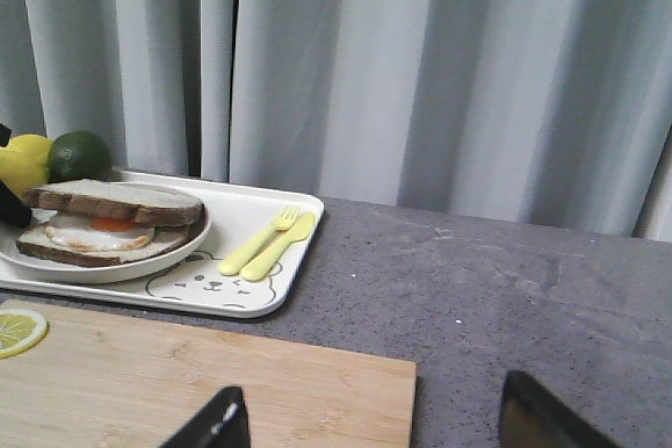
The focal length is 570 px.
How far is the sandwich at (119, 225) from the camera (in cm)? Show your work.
Physical size ~ 13.7 cm
Endpoints: (48, 220), (197, 232)
Size in the image = sqrt((197 - 48)**2 + (232 - 220)**2) = 149 px
Depth = focal length * physical size / size in the image = 570 * 13.7 / 149 = 52.4 cm
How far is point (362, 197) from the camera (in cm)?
77.0
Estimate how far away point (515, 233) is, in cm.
69.1
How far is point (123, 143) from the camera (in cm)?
78.3
